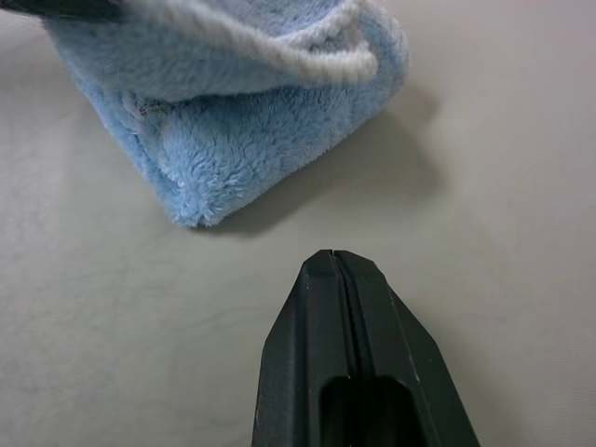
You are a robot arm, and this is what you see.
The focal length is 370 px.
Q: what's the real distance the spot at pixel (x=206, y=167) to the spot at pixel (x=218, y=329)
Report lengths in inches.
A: 1.9 inches.
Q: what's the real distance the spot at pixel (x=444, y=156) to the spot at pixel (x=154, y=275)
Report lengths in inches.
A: 4.6 inches.
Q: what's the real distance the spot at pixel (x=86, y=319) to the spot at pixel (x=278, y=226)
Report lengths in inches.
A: 2.7 inches.
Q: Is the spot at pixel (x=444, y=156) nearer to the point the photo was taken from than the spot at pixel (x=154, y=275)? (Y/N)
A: N.
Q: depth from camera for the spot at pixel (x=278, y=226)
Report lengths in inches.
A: 5.1 inches.
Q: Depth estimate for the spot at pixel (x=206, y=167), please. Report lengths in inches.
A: 4.3 inches.
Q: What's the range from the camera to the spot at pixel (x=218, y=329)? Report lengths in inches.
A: 4.3 inches.
